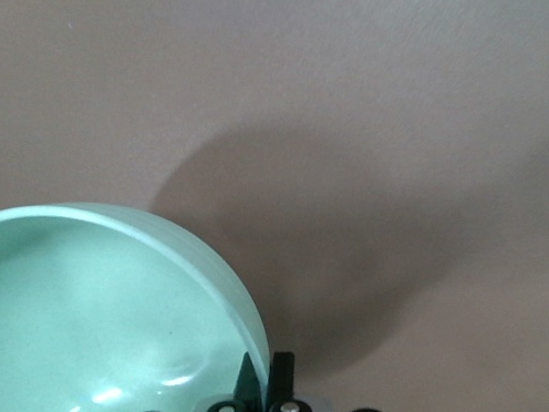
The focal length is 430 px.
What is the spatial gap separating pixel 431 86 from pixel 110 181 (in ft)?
0.54

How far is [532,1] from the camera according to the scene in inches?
6.61

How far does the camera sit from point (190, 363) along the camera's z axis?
0.20 m

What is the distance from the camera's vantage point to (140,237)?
13.3 cm

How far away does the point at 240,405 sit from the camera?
11.9cm

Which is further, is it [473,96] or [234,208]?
[234,208]

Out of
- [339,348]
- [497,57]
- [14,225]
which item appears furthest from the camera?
[339,348]

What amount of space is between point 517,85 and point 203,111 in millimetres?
141

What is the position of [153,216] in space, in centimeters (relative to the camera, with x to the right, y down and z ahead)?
(-4.6, 0.4, 16.7)

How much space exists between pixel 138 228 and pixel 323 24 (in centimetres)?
11.9

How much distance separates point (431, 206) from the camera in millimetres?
194

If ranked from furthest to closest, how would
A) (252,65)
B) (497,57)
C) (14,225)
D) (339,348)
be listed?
(339,348) > (252,65) > (497,57) > (14,225)

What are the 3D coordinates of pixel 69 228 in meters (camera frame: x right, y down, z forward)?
(-0.081, 0.009, 0.173)

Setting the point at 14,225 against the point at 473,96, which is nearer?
the point at 14,225

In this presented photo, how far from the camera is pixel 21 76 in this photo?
0.744ft

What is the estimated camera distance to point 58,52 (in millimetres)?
219

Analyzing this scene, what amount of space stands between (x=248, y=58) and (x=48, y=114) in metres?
0.11

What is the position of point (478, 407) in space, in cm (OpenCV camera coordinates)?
(10.4, 10.3, 20.9)

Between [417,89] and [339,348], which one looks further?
[339,348]

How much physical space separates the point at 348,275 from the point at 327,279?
0.43 inches

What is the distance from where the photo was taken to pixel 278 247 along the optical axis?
0.21m

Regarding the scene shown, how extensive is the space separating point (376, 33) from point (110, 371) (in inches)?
7.52

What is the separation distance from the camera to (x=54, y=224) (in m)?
0.17
